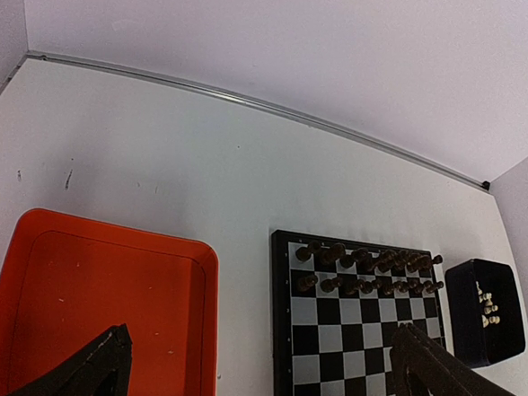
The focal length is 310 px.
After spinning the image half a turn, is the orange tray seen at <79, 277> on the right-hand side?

yes

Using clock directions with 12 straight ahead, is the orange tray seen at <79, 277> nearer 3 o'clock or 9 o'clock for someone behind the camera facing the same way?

9 o'clock

